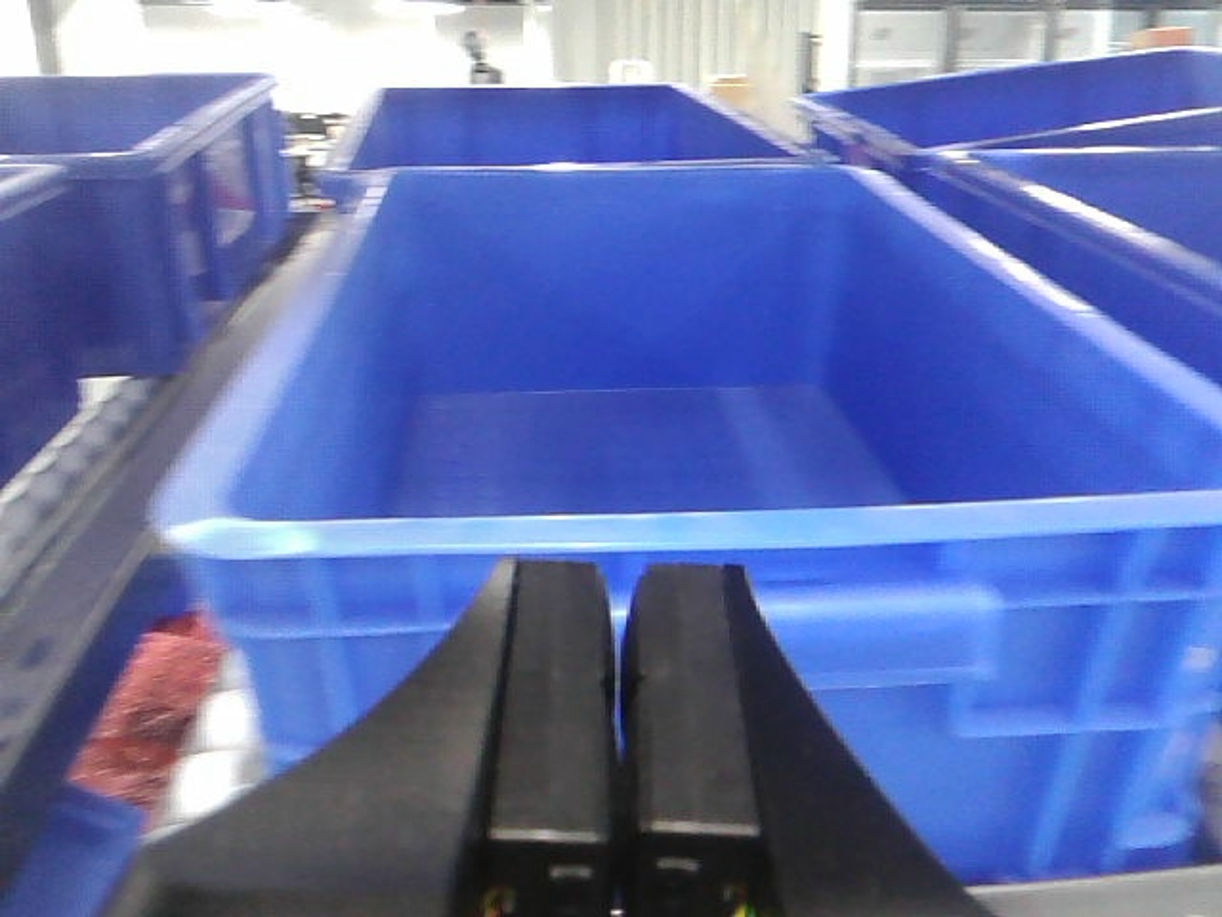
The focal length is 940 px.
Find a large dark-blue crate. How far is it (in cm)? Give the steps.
Location: (35, 358)
Endpoints: (39, 167), (39, 449)
Size in the image = 449 - 167 = 282 px
Physical size ~ 17.7 cm
Distance from the camera = focal length * physical size / size in the image = 940 * 17.7 / 282 = 59.0 cm
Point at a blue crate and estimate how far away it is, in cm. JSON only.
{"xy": [778, 371], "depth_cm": 67.6}
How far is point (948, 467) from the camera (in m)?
0.472
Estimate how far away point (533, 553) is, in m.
0.238
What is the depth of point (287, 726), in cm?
26.9
